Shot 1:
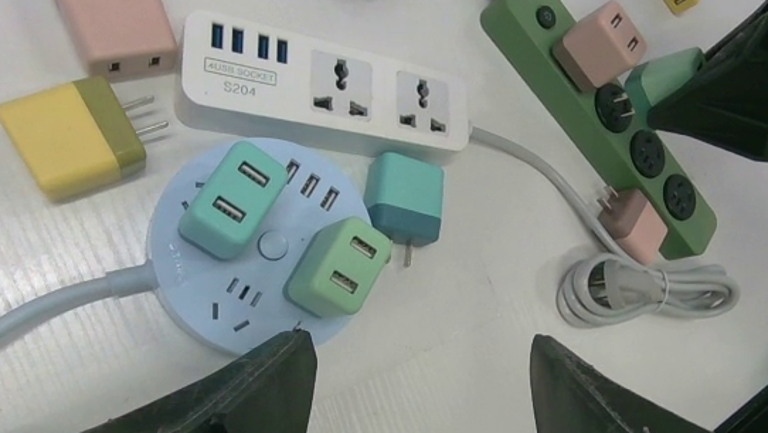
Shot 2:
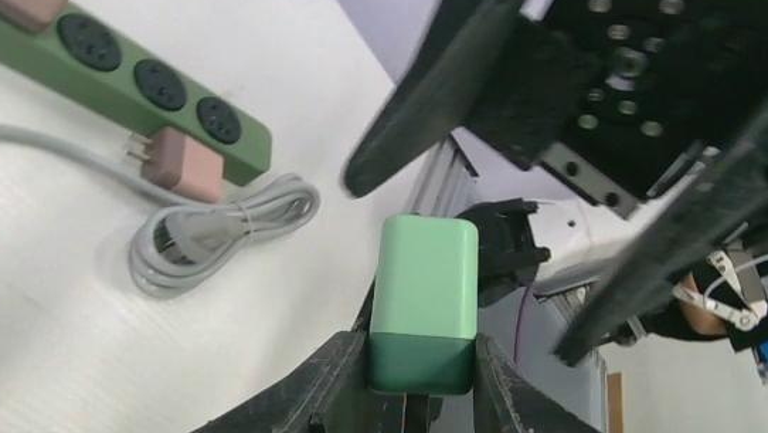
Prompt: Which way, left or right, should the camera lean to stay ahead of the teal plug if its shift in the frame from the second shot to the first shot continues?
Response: left

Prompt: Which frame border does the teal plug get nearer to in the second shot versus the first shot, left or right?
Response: right

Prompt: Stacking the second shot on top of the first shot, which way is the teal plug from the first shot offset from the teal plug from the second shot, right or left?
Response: left

